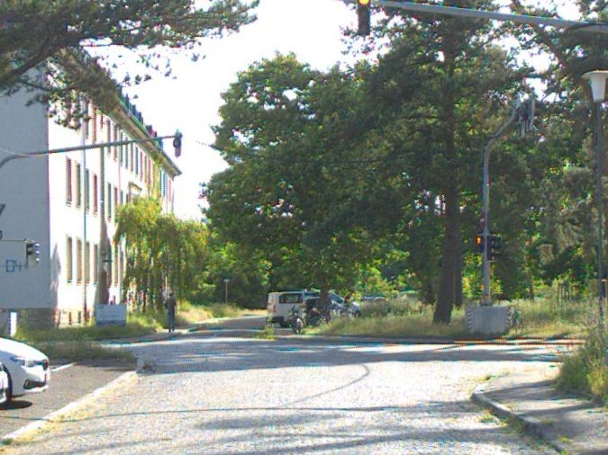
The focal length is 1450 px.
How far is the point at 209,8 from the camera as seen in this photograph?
3285 centimetres

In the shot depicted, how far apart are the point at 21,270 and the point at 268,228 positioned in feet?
43.9

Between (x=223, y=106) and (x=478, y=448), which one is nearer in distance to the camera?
(x=478, y=448)

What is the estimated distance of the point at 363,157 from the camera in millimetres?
58112

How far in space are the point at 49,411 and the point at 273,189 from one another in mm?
48163

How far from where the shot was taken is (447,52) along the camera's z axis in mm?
55907

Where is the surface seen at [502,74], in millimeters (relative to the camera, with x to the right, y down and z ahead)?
(7035, -5163, 51794)

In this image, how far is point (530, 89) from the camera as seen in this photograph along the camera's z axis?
54505 mm

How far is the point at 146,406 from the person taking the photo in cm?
2078

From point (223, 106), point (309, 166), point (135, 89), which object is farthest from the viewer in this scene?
point (223, 106)

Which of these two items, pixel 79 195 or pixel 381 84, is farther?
pixel 79 195

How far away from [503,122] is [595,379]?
3148 cm

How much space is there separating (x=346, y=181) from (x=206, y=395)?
3431 centimetres

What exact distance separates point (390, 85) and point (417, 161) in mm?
4617

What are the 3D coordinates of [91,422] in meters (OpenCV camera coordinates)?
(-2.75, 2.41, 18.80)

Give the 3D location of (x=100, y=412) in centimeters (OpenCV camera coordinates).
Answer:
(-289, 251, 2060)

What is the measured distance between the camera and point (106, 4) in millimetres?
31671

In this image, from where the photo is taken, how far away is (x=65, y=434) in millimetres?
17265

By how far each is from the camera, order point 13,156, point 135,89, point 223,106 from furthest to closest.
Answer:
1. point 223,106
2. point 13,156
3. point 135,89

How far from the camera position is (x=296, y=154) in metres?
69.3

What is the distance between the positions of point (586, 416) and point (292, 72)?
5569cm

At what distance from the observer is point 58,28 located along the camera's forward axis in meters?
31.6

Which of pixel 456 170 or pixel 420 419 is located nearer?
pixel 420 419
